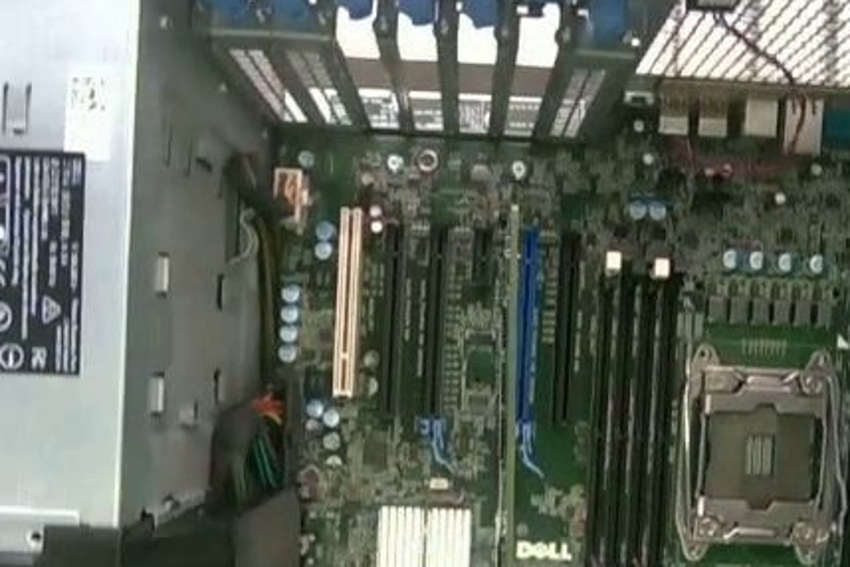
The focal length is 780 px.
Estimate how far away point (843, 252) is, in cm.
37.1
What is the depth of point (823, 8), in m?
0.260
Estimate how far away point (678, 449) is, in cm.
37.1
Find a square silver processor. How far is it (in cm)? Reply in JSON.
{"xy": [759, 468], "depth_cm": 37.1}
